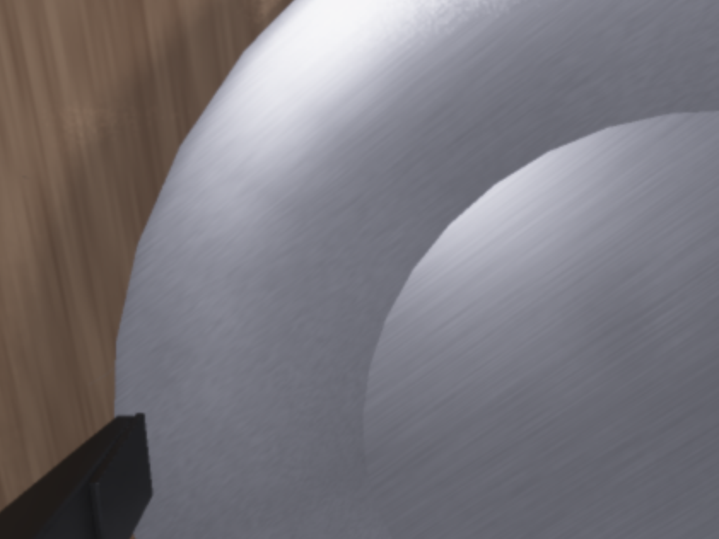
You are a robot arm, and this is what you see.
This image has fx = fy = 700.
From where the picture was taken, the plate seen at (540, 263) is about 6 in away.
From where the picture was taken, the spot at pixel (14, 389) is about 7 in away.
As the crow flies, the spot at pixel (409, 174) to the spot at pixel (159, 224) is 2 in.
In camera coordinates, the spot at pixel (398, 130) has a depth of 5 in.
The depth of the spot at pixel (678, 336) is 6 in.
